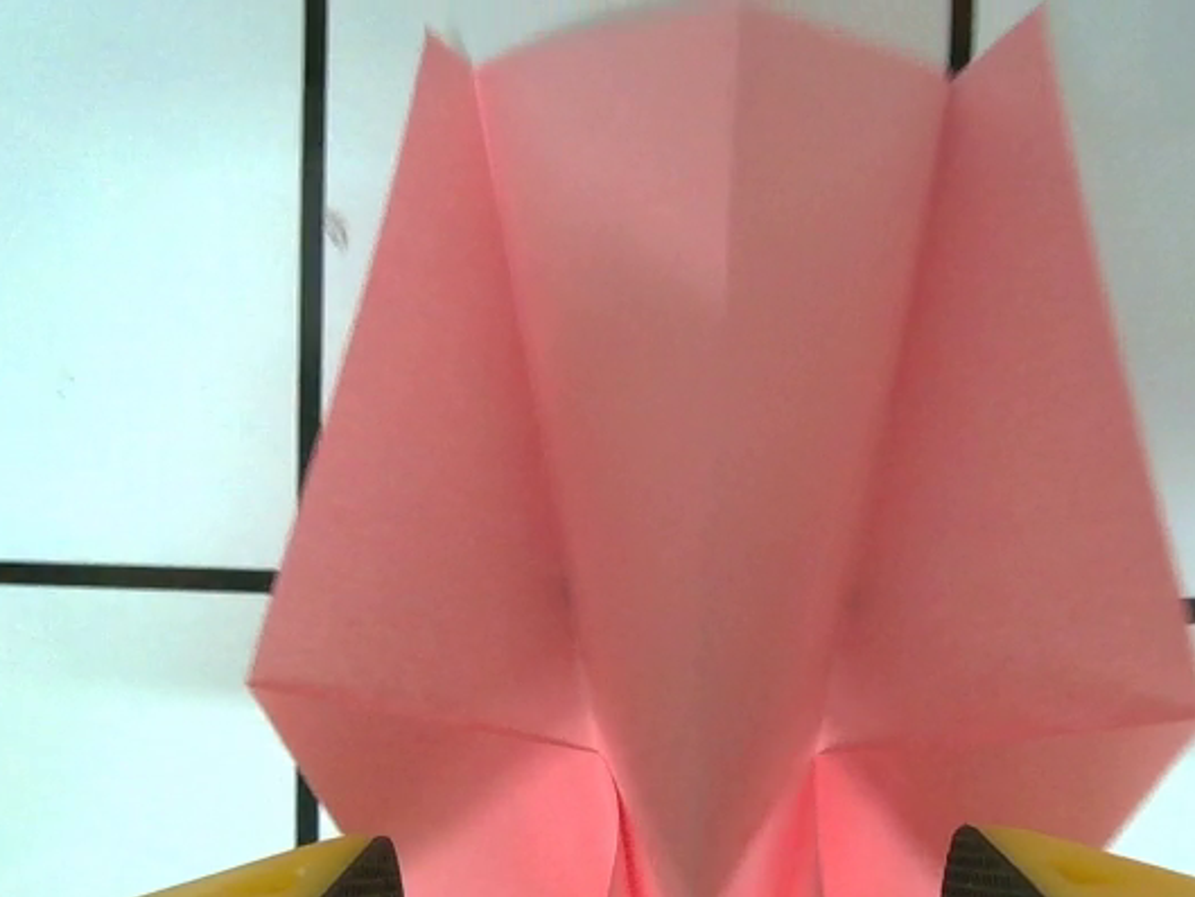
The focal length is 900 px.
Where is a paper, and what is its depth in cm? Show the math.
Location: (726, 563)
Edge pixels: (288, 549), (1165, 540)
Size in the image = sqrt((1165 - 288)^2 + (549 - 540)^2) = 877 px
Actual size: about 13.4 cm
Depth = focal length * actual size / size in the image = 900 * 13.4 / 877 = 13.8 cm
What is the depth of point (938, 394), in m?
0.14
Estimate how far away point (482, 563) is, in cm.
14.1
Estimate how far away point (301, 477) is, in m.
0.14
